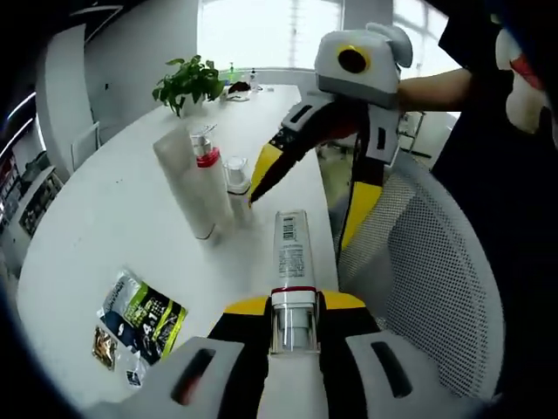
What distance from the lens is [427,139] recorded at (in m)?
2.072

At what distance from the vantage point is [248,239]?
0.294 m

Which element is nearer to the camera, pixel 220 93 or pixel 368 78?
pixel 368 78

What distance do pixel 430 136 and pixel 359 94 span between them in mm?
3110

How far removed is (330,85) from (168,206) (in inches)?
14.29

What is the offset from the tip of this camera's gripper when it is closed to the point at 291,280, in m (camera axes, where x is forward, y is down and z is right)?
(-0.018, -0.007, 0.008)

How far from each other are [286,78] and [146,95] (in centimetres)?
206.6

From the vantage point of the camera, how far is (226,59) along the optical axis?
66.42 inches

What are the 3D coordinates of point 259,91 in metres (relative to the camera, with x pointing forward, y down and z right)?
(1.231, -0.926, -0.187)

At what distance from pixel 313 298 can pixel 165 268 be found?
0.256 metres

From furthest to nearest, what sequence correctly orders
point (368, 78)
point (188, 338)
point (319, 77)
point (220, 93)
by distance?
point (220, 93) > point (188, 338) > point (319, 77) > point (368, 78)

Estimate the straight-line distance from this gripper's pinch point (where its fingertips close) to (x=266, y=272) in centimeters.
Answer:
13.9

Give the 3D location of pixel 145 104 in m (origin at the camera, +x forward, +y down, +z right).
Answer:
(1.843, -1.573, -2.073)

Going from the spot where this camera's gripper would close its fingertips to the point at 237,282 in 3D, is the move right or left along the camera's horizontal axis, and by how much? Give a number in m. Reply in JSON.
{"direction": "left", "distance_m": 0.062}

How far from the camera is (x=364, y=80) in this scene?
116mm

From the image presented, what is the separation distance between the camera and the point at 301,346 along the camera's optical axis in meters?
0.074

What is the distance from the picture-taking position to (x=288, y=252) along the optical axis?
0.400ft

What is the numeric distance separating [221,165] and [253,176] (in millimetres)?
125

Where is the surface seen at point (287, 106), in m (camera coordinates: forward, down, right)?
(0.884, -0.554, 0.023)

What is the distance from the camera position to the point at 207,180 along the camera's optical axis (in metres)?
0.237

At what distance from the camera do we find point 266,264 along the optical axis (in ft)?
0.865

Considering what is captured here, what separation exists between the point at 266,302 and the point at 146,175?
0.522 metres

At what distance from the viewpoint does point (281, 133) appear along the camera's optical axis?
0.156 m

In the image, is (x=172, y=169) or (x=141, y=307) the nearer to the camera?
(x=172, y=169)

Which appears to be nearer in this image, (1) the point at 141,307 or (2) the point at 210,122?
(1) the point at 141,307

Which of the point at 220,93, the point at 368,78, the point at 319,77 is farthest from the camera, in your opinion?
the point at 220,93

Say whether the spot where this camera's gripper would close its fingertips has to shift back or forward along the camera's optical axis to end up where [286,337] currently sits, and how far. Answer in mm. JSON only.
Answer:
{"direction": "back", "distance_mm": 47}
